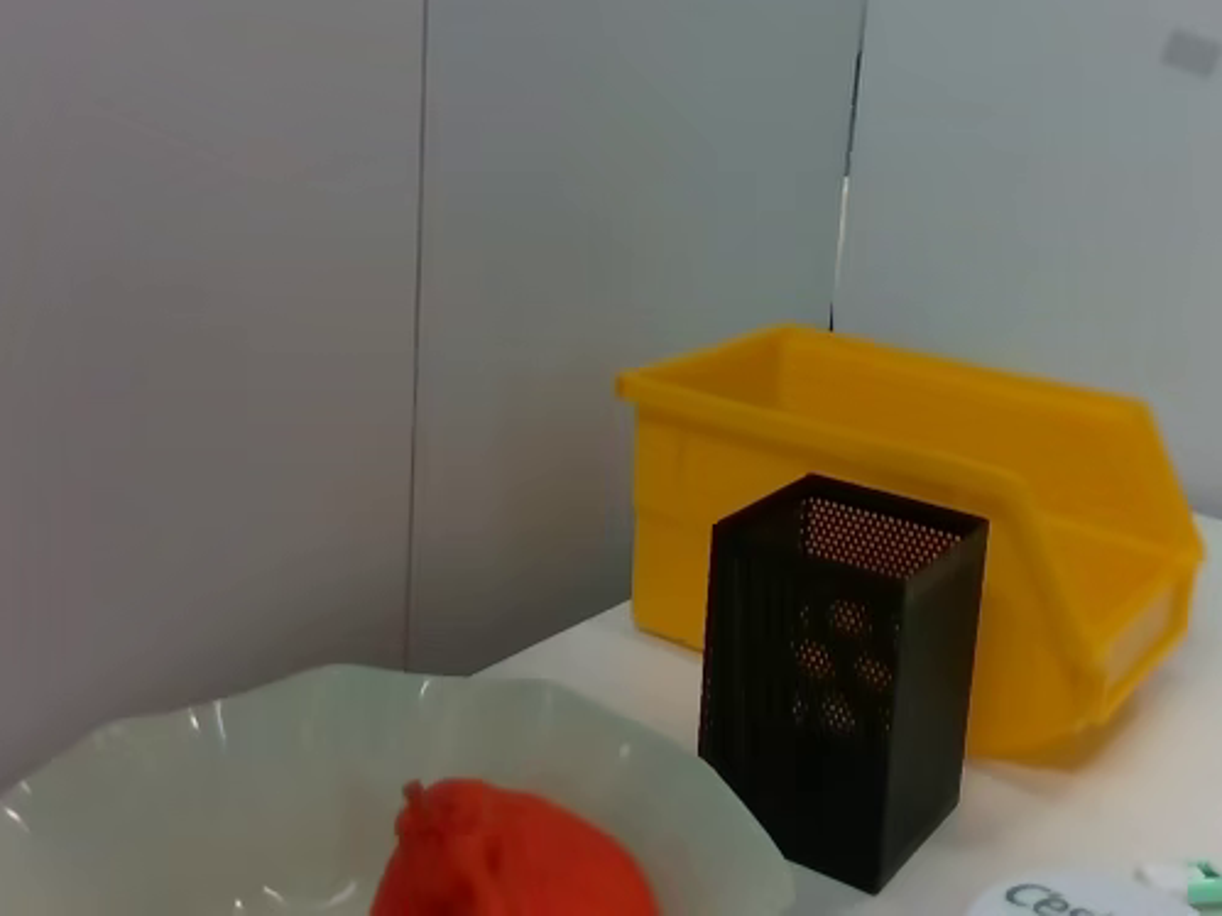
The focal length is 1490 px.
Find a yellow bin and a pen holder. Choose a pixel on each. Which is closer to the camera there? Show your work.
Yellow bin: at (1095, 547), depth ≈ 64.4 cm
Pen holder: at (846, 586), depth ≈ 46.1 cm
Depths: 46.1 < 64.4
Closer: pen holder
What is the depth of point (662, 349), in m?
0.782
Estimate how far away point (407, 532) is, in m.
0.636
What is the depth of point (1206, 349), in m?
0.855
